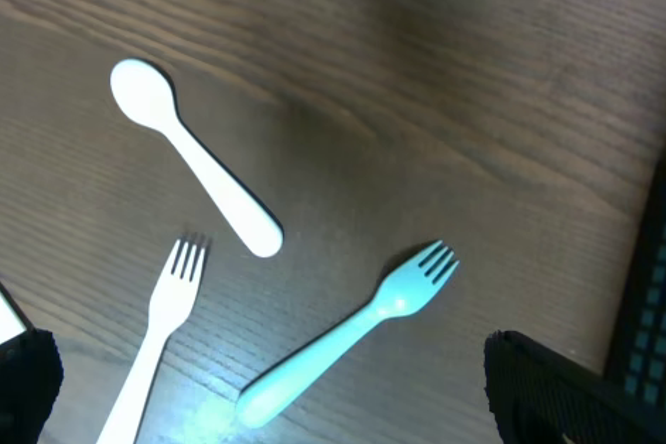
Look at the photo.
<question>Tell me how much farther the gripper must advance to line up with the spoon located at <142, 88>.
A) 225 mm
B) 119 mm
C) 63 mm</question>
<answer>A</answer>
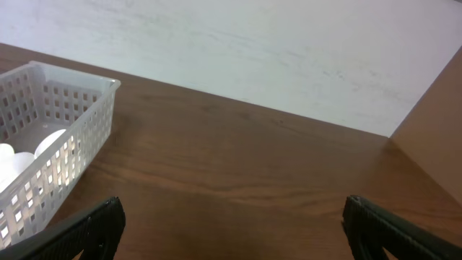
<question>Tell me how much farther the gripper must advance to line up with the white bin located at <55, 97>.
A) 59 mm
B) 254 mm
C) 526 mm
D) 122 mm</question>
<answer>B</answer>
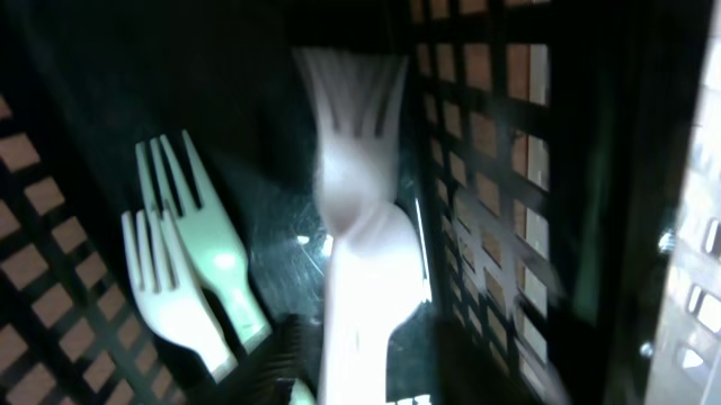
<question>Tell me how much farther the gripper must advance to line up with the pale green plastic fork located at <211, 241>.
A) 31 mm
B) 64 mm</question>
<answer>A</answer>
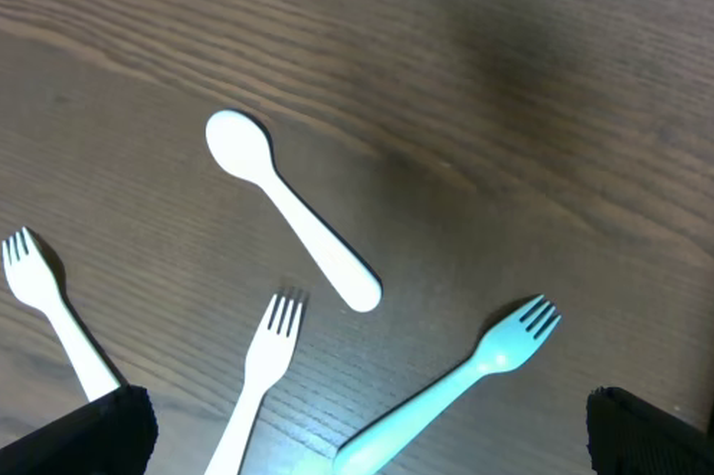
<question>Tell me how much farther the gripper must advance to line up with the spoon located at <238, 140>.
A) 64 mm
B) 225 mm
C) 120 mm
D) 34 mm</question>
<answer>B</answer>
